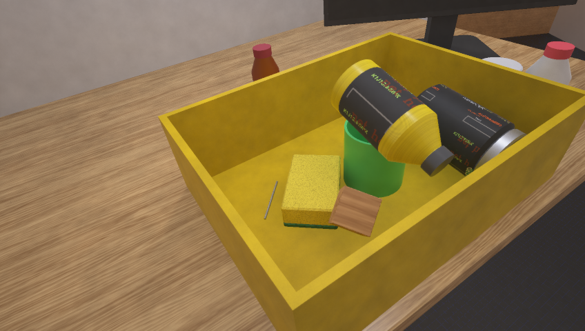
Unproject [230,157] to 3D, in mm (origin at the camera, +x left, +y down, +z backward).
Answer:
(92, -12, -486)

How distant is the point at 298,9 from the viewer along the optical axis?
37.53 inches

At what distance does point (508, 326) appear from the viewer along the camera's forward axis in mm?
1140

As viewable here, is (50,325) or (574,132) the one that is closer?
(50,325)

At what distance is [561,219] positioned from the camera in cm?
145.7

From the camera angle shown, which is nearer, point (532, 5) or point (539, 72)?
point (539, 72)

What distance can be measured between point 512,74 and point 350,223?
29.0 cm

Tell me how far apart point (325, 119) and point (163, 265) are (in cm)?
33.7

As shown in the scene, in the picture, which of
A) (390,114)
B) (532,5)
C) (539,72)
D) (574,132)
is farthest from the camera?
(532,5)

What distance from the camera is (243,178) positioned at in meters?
0.477

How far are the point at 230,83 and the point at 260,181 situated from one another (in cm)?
34.8

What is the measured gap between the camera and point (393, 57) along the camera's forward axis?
1.829 feet

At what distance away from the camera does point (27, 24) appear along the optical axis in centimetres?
65.0

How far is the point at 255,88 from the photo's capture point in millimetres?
449

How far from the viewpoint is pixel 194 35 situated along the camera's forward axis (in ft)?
2.735

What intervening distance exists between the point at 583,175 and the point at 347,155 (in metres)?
0.315

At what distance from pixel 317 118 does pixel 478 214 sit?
29.4 cm

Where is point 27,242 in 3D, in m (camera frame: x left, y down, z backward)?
(0.343, 0.100, -0.423)

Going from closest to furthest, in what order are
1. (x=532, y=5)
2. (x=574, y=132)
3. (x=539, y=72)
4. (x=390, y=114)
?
(x=390, y=114)
(x=574, y=132)
(x=539, y=72)
(x=532, y=5)

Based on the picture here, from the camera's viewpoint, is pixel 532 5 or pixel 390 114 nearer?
pixel 390 114

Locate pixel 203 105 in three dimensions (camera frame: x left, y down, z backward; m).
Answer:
(0.115, -0.077, -0.418)

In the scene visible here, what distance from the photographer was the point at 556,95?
37.8cm

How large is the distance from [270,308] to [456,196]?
0.180m
